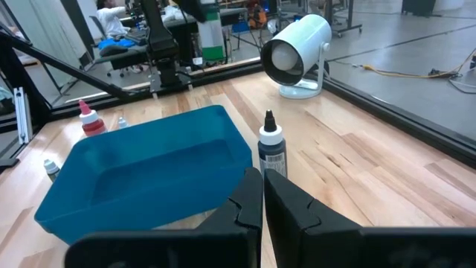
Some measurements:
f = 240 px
Which side of the red bottle at pixel x=93, y=123 do I put my fingers on to slide it closer to the gripper, right or left, in the camera view?
Answer: left
Would swinging the camera left bring the blue bin at pixel x=149, y=173 closer to the middle of the image?
Answer: yes
In an unaltered print of this photo, which half, right or left, should you tell a friend to check for the part of the blue bin at pixel x=149, y=173?
Answer: left
If the photo were flipped vertically, which side would the red bottle at pixel x=93, y=123 be on, right or left?
Answer: left
